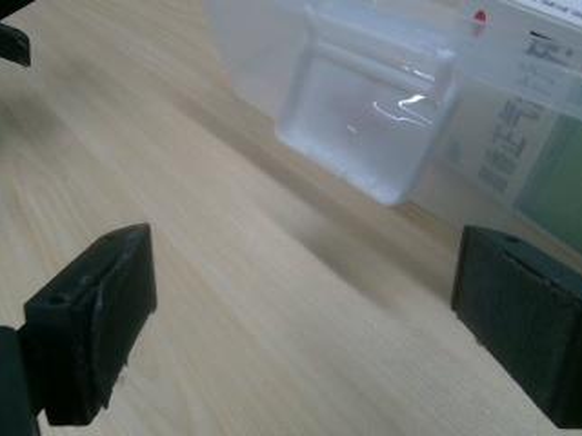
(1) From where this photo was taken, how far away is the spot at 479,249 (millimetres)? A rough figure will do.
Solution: 91mm
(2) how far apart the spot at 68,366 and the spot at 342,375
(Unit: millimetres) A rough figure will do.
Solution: 127mm
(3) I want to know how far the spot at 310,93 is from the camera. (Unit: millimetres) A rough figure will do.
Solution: 166mm
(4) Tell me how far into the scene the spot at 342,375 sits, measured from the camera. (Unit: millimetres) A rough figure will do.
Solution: 167mm
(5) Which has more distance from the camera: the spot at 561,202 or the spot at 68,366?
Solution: The spot at 561,202
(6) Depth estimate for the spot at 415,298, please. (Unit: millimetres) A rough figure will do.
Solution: 180mm
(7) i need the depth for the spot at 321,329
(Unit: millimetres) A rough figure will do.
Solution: 179mm
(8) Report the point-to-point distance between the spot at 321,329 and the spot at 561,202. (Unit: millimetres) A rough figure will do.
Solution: 111mm
